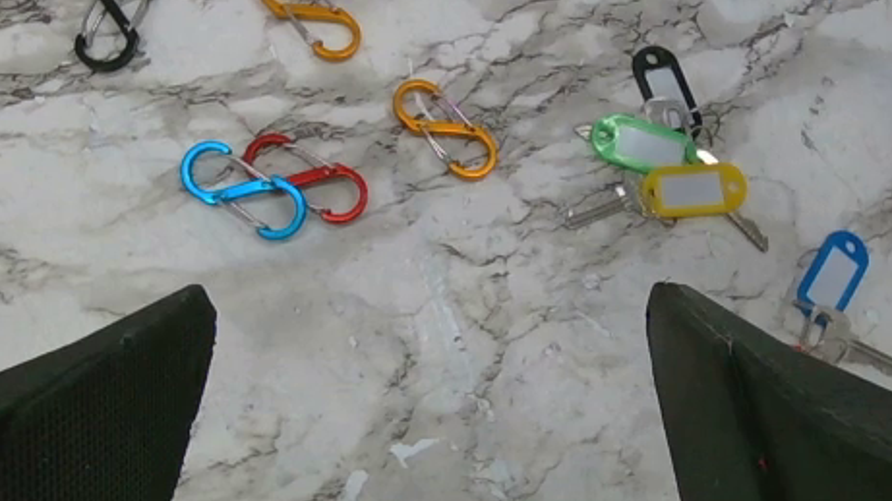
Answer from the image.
With the camera's rightward direction counted as positive, is the sideways correction the gripper needs to line up with the orange clip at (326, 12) positive or negative?
=> negative
Suppose the image is a map with north at the top. Is the orange clip north of the green-tagged key at (635, 144)?
=> yes
If the camera photo were rotated 360 degrees, which side of the orange clip would the yellow-tagged key at (678, 188) appear on: right or left?
=> right
If detections are sorted by top-left-origin y in ascending order, which comes first, the yellow-tagged key at (678, 188) or the orange clip?
=> the orange clip
Hooking the yellow-tagged key at (678, 188) and towing it rightward across the picture would take it which way, toward the centre or away from the centre?
=> away from the centre
